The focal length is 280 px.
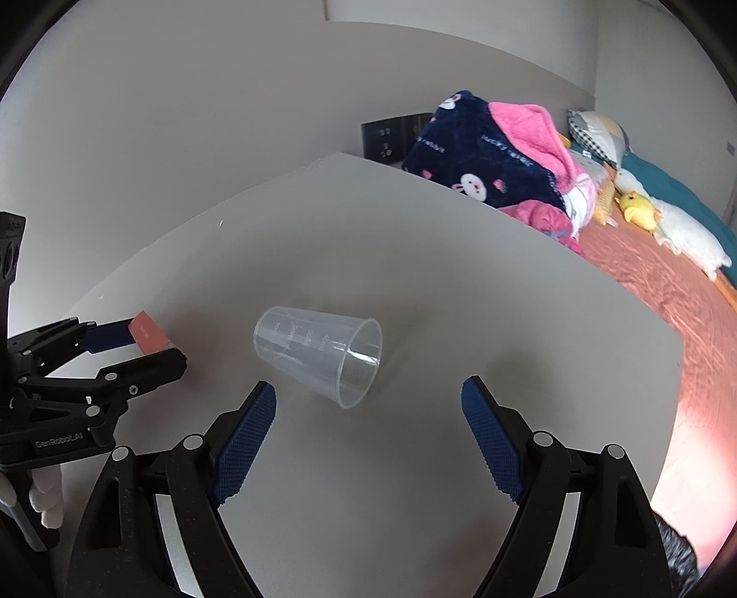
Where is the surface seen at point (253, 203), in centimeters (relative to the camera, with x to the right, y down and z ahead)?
(-13.5, -12.4, 29.5)

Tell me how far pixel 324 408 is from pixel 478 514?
9.4cm

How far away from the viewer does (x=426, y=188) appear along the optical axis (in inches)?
11.15

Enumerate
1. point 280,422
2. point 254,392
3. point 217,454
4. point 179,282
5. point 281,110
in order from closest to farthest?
1. point 217,454
2. point 254,392
3. point 280,422
4. point 179,282
5. point 281,110

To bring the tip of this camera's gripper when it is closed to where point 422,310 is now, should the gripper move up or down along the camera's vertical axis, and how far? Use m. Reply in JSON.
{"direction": "up", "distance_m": 0.036}

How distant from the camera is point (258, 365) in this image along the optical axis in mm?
156

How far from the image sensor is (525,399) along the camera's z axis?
0.13 meters

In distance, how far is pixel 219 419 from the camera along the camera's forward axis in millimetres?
83

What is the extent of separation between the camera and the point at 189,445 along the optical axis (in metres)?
0.07

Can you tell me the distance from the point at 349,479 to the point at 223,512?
0.07m

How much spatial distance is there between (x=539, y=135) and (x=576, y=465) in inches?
16.86

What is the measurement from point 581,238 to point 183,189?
947 millimetres

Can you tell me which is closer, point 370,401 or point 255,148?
point 370,401

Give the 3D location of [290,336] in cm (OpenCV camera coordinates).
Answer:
(-3.6, 1.2, 12.7)

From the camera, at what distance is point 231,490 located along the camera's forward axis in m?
0.07

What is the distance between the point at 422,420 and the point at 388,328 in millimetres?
59

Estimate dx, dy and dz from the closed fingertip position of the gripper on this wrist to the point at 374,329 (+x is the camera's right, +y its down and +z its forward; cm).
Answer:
(0.1, -2.7, 0.7)

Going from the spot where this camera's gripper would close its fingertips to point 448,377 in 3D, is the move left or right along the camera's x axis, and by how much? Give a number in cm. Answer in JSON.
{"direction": "right", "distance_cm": 4.1}

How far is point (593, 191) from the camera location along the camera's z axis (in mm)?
559

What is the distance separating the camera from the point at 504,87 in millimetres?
528

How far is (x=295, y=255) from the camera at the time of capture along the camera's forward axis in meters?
0.22

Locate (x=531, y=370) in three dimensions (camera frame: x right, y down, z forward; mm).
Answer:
(93, 35, 140)

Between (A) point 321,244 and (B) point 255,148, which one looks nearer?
(A) point 321,244

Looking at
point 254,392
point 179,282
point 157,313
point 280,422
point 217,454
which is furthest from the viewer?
point 179,282

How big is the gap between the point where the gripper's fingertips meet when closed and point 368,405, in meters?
0.01

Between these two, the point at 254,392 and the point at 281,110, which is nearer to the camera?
the point at 254,392

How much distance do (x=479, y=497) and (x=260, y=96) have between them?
0.42 metres
